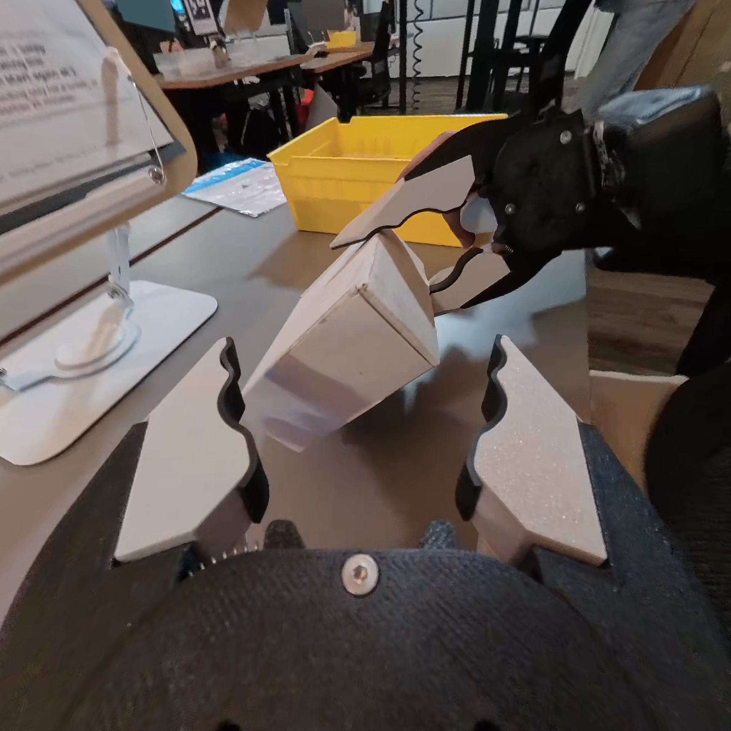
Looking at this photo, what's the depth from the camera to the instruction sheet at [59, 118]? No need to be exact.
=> It's 0.21m away.
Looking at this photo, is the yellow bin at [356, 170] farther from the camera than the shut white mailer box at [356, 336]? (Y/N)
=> Y
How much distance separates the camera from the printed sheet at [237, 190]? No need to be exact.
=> I'd estimate 0.62m.
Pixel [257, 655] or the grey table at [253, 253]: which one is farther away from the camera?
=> The grey table at [253, 253] is the more distant one.
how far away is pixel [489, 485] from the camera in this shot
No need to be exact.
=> I'd say 0.07m.
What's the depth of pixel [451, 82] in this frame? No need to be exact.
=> It's 4.93m away.
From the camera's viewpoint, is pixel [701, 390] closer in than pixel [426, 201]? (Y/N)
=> N
